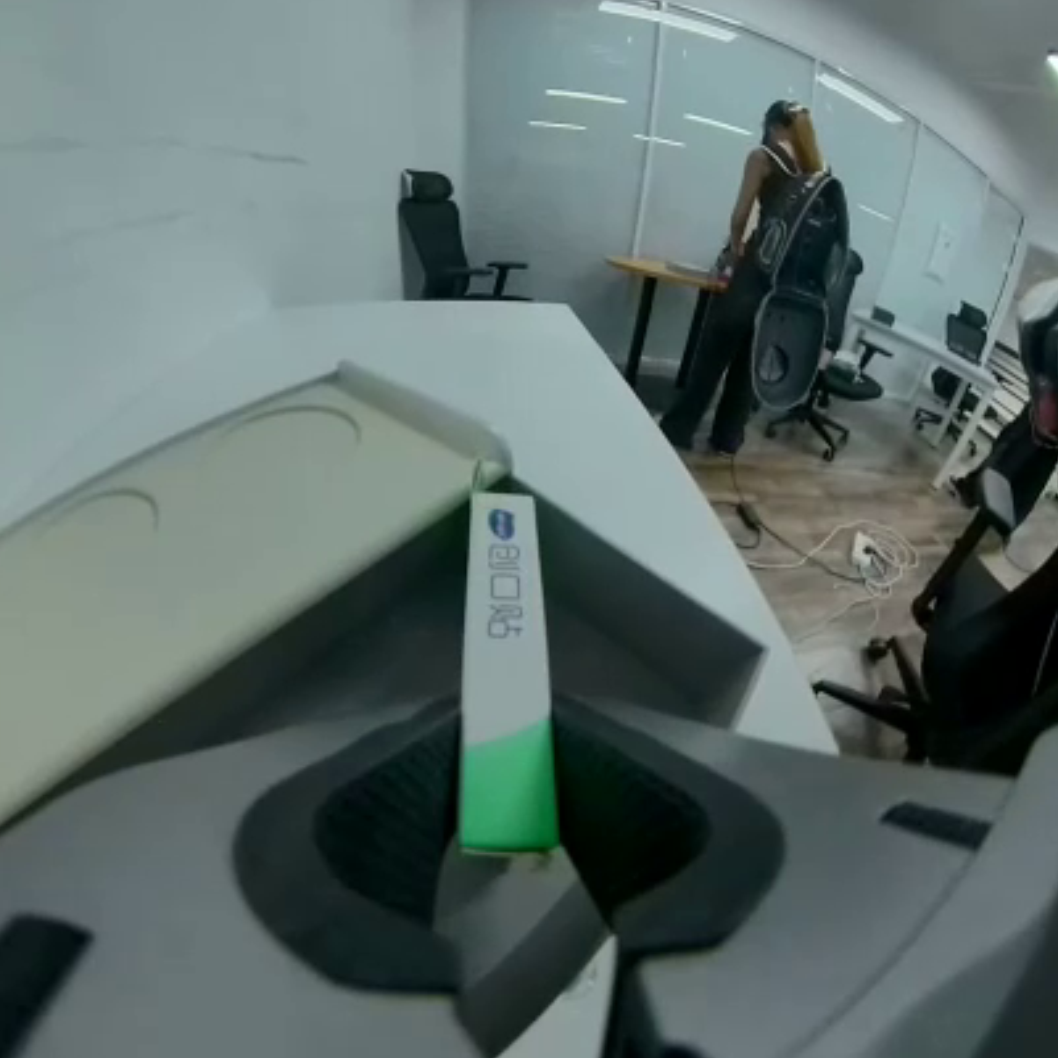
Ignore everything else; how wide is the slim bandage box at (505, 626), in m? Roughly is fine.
0.02 m
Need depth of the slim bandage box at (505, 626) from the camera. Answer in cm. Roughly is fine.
11 cm
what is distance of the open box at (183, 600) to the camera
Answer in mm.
99 mm
